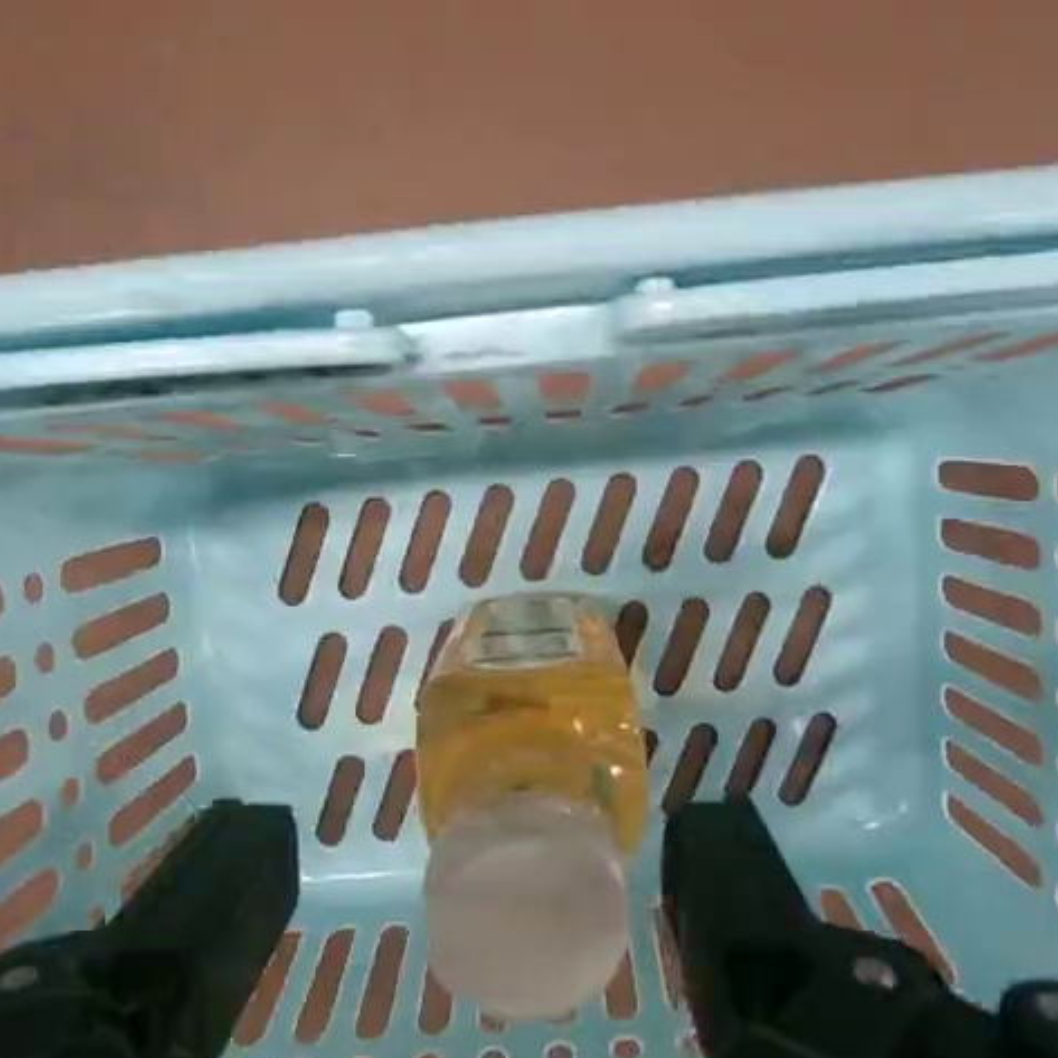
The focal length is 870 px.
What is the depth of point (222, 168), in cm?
29.2
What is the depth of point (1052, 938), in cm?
24.1
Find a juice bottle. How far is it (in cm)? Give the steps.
Position in the image: (526, 728)
Edges: (421, 806), (645, 806)
Apparent size = 645 - 421 = 224 px
Actual size ~ 5.3 cm
Distance from the camera = focal length * actual size / apparent size = 870 * 5.3 / 224 = 20.6 cm
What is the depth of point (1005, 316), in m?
0.136
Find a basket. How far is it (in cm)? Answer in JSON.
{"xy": [889, 468], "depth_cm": 30.0}
